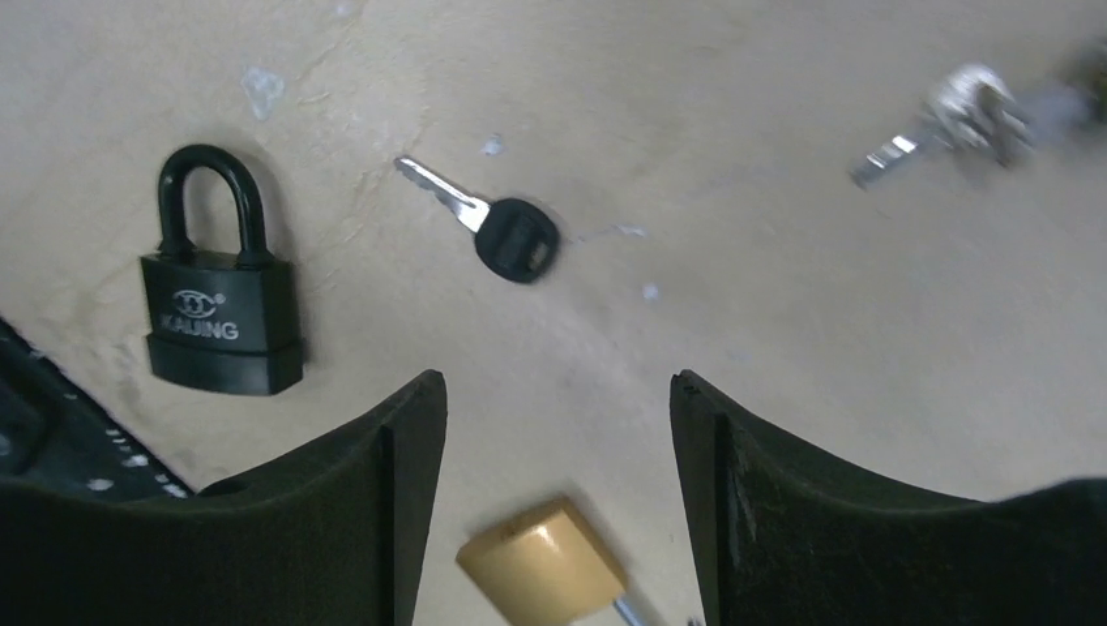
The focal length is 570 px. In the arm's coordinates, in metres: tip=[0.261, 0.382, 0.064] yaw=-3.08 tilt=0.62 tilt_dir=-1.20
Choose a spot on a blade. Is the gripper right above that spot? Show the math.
Blade: at (466, 205)
Where the gripper would land: (592, 320)
Offset right in the picture ~ -0.044 m
Offset up in the picture ~ 0.039 m
Picture right, in the arm's axes = (cos(yaw), sin(yaw)) = (cos(-3.08), sin(-3.08)) = (-0.998, -0.062)
Picture up, in the arm's axes = (-sin(yaw), cos(yaw)) = (0.062, -0.998)
Move = offset right * picture right + offset up * picture up = -0.044 * (-0.998, -0.062) + 0.039 * (0.062, -0.998) = (0.046, -0.036) m
Target = tip + move = (0.261, 0.382) + (0.046, -0.036) = (0.307, 0.346) m
Distance to move = sqrt(0.046**2 + (-0.036)**2) = 0.058 m
Lined up (within 0.02 m)? 0.058 >= 0.02, so no
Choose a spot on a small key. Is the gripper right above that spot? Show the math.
Small key: at (517, 235)
Where the gripper would land: (592, 320)
Offset right in the picture ~ -0.025 m
Offset up in the picture ~ 0.030 m
Picture right, in the arm's axes = (cos(yaw), sin(yaw)) = (cos(-3.08), sin(-3.08)) = (-0.998, -0.062)
Picture up, in the arm's axes = (-sin(yaw), cos(yaw)) = (0.062, -0.998)
Move = offset right * picture right + offset up * picture up = -0.025 * (-0.998, -0.062) + 0.030 * (0.062, -0.998) = (0.027, -0.028) m
Target = tip + move = (0.261, 0.382) + (0.027, -0.028) = (0.288, 0.354) m
Distance to move = sqrt(0.027**2 + (-0.028)**2) = 0.039 m
Lined up (within 0.02 m)? 0.039 >= 0.02, so no
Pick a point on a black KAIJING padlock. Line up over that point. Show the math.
Black KAIJING padlock: at (225, 346)
Where the gripper would land: (592, 320)
Offset right in the picture ~ -0.130 m
Offset up in the picture ~ -0.011 m
Picture right, in the arm's axes = (cos(yaw), sin(yaw)) = (cos(-3.08), sin(-3.08)) = (-0.998, -0.062)
Picture up, in the arm's axes = (-sin(yaw), cos(yaw)) = (0.062, -0.998)
Move = offset right * picture right + offset up * picture up = -0.130 * (-0.998, -0.062) + (-0.011) * (0.062, -0.998) = (0.129, 0.019) m
Target = tip + move = (0.261, 0.382) + (0.129, 0.019) = (0.390, 0.401) m
Distance to move = sqrt(0.129**2 + 0.019**2) = 0.130 m
Lined up before the move (within 0.02 m)? 0.130 >= 0.02, so no
